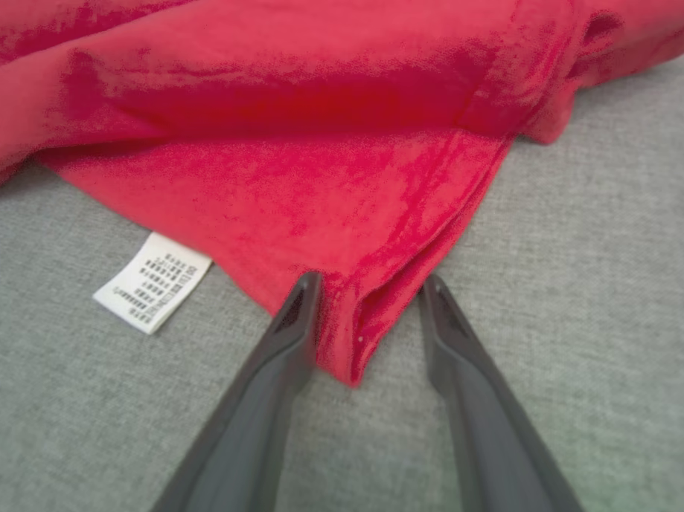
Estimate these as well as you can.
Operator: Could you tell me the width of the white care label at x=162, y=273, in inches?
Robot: About 1.0 in.
